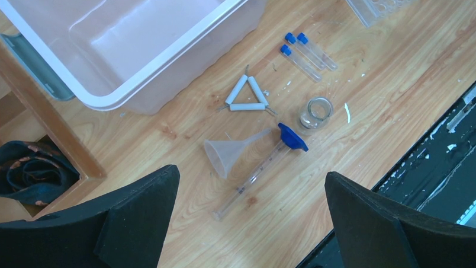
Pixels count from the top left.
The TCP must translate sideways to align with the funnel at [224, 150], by 4.3 centimetres to the left.
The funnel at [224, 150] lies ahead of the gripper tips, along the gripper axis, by 14.9 centimetres.
